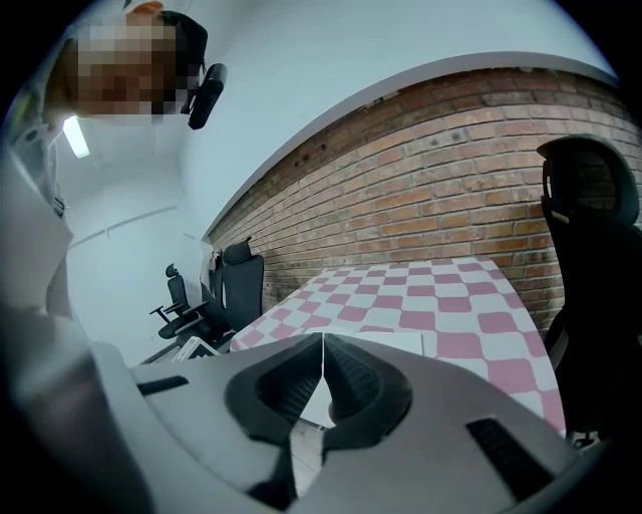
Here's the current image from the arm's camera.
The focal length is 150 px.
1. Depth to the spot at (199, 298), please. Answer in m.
2.121
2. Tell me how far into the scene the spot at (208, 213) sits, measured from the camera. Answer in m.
1.480
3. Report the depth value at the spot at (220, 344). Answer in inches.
36.4
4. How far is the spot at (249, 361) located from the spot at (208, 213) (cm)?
199.8
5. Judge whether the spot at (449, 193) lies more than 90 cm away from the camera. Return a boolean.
false
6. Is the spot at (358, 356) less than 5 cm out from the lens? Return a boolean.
false
